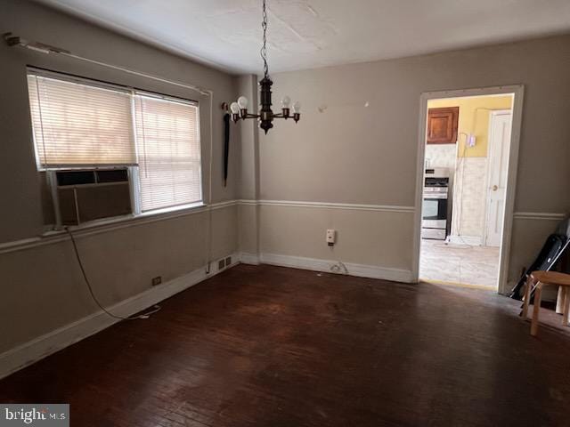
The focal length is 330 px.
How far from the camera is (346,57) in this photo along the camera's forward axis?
3734 mm

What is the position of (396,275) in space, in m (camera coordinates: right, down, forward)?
(1.37, 0.76, 4.09)

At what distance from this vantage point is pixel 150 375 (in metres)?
2.33

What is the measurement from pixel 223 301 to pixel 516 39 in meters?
3.94

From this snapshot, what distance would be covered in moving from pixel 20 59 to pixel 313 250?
3.51 meters

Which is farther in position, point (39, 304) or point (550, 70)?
point (550, 70)

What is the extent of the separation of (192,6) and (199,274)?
2.87 m

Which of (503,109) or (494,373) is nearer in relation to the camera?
(494,373)

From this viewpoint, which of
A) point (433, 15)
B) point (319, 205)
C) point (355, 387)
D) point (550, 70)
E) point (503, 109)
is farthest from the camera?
point (503, 109)

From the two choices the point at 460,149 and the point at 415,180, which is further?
the point at 460,149

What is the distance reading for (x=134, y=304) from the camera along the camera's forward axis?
10.8 feet

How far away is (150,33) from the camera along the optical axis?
118 inches

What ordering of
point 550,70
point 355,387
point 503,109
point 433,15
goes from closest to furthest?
point 355,387
point 433,15
point 550,70
point 503,109

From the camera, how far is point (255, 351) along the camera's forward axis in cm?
262

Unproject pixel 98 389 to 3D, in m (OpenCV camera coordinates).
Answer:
(-1.22, 1.15, 2.19)

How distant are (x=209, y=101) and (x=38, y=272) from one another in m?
2.60

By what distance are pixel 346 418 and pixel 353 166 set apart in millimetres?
2870

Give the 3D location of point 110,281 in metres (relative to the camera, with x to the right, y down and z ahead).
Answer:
(-1.59, 0.62, 3.05)

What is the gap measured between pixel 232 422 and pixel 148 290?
194cm

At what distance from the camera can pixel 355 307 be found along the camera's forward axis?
3.38 meters

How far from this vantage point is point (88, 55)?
8.95ft

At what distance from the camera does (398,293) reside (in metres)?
3.74

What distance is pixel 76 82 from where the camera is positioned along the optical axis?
8.66 ft
